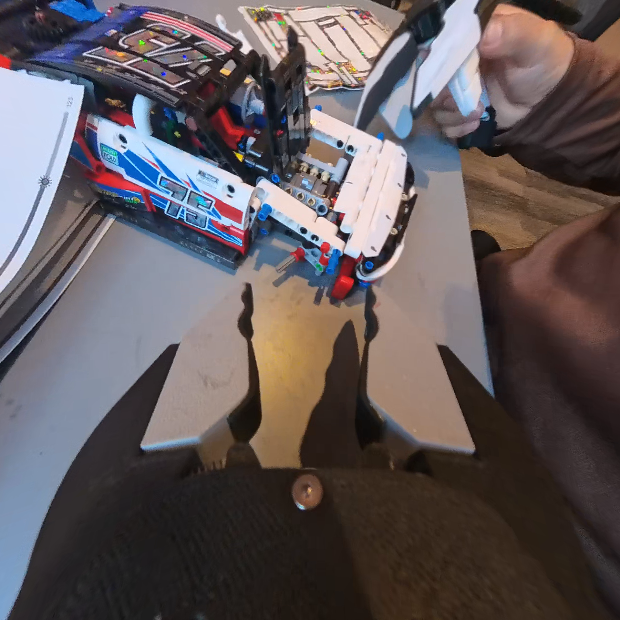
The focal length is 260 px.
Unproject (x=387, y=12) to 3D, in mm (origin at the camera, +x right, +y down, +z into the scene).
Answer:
(115, -441, 385)

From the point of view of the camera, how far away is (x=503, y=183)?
1478mm

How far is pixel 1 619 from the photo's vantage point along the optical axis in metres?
0.100

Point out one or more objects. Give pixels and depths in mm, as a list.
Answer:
- sticker sheet [321, 43]: 310 mm
- lego race car [188, 201]: 151 mm
- brown sleeve [568, 129]: 254 mm
- grey table [134, 318]: 151 mm
- open white booklet [26, 160]: 127 mm

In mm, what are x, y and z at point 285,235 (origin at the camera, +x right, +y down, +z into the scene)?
(-18, -56, 194)

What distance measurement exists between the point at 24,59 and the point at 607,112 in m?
0.442

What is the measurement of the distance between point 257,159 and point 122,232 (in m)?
0.101

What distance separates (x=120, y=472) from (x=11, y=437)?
0.388ft

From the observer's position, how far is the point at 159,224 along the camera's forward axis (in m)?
0.167

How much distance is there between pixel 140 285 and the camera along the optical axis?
6.26 inches

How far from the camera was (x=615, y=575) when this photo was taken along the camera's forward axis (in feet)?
0.451

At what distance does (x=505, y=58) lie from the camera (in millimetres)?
212

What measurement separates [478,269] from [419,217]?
0.078 meters

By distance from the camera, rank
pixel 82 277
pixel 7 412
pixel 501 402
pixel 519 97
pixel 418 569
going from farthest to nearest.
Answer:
pixel 519 97, pixel 501 402, pixel 82 277, pixel 7 412, pixel 418 569

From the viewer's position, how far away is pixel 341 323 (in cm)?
17.7

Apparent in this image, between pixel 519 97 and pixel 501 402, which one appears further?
pixel 519 97

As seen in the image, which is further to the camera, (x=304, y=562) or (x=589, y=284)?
(x=589, y=284)

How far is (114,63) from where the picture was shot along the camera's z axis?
12.6 centimetres
